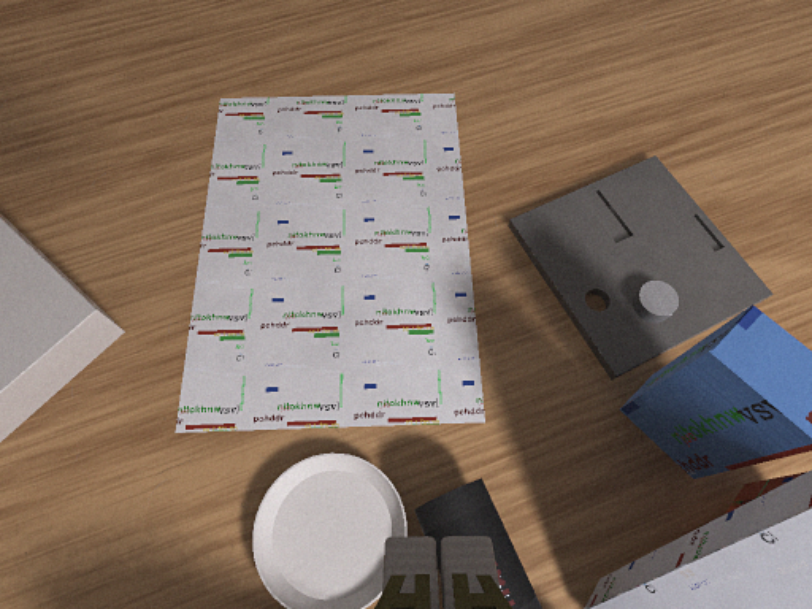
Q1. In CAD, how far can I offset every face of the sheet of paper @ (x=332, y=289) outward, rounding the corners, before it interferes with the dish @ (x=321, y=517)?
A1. 2.4 centimetres.

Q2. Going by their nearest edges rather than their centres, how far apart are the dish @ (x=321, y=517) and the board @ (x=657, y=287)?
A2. 16.9 centimetres.

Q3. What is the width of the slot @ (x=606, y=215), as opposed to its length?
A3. 1.7 centimetres.

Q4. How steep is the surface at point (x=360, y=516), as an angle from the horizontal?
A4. 0 deg.

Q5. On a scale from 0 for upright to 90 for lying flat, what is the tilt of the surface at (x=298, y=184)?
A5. 90 deg.

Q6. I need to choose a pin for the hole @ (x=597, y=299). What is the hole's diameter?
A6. 1.8 centimetres.

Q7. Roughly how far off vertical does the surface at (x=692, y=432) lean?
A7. 0 deg.

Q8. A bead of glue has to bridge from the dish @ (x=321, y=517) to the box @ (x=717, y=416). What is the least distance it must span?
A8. 16.2 centimetres.

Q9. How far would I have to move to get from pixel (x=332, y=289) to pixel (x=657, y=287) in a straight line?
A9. 23.6 centimetres.

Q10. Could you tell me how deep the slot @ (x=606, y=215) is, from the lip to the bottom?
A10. 0.4 centimetres.

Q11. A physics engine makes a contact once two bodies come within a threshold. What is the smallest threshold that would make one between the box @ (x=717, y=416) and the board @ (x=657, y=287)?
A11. 1.0 centimetres.

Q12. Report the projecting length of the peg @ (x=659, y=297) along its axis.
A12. 1.3 centimetres.

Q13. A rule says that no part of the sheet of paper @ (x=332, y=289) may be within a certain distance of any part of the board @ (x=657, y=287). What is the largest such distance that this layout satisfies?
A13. 3.3 centimetres.

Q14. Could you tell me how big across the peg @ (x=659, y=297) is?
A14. 2.8 centimetres.

